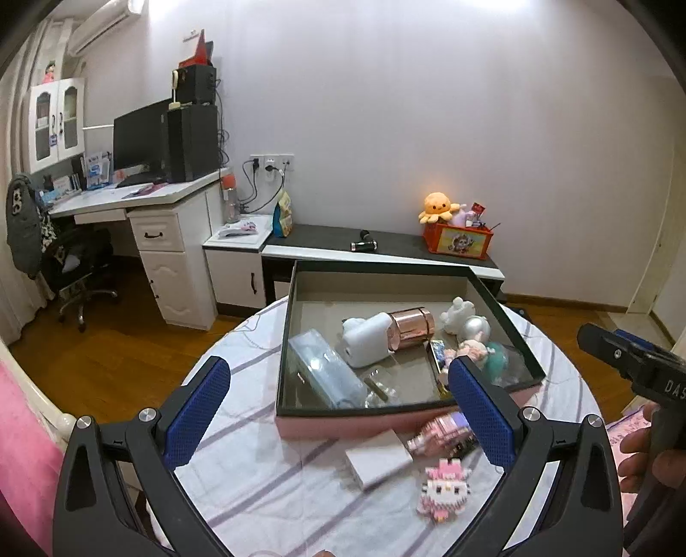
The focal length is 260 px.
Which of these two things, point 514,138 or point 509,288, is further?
point 509,288

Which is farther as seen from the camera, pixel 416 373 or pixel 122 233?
pixel 122 233

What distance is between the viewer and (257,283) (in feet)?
4.058

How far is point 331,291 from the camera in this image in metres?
0.396

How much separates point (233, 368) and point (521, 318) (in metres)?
0.449

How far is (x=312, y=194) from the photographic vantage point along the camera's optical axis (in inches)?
53.32

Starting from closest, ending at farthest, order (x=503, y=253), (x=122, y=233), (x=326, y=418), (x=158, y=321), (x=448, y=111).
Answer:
(x=326, y=418), (x=448, y=111), (x=158, y=321), (x=503, y=253), (x=122, y=233)

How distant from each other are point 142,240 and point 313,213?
2.958 feet

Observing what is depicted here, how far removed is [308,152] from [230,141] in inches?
17.52

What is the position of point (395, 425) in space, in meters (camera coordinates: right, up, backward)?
(0.052, -0.126, -0.205)

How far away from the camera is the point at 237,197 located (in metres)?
1.304

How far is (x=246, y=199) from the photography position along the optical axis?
1.373m

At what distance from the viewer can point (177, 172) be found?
3.230 feet

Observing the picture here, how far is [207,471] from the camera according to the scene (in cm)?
17.0

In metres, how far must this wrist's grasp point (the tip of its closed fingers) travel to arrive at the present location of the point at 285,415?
0.102

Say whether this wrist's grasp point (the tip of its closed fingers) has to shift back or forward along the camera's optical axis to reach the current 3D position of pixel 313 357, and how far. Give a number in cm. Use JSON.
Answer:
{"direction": "forward", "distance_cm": 9.7}

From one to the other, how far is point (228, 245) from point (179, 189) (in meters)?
0.350

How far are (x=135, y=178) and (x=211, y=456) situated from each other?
1.659m

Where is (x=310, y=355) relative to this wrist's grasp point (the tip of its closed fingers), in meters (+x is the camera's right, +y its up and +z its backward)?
(-0.023, -0.031, -0.098)

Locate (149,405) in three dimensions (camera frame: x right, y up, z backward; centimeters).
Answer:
(-80.9, -53.3, -84.2)

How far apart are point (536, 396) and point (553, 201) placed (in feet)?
5.258

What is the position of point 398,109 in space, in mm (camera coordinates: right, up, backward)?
(306, 850, -1071)

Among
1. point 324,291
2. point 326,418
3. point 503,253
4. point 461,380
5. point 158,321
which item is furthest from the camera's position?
point 503,253

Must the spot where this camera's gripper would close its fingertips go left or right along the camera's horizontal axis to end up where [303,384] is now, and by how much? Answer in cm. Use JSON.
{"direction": "left", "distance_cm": 3.1}

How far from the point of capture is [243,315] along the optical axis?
136.4 cm

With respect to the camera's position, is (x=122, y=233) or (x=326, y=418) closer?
(x=326, y=418)

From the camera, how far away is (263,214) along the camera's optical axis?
55.86 inches
